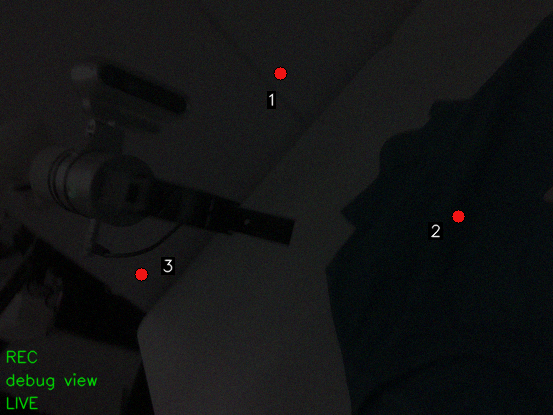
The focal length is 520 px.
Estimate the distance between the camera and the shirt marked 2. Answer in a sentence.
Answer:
In this image, the depth of the shirt marked 2 is roughly 440 mm.
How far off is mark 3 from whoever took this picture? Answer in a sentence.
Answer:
From the lens, mark 3 is about 879 mm away.
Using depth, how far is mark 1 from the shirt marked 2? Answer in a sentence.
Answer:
The straight-line distance between mark 1 and the shirt marked 2 is 487 mm.
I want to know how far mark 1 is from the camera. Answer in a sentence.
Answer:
The camera sees mark 1 at a depth of 846 mm.
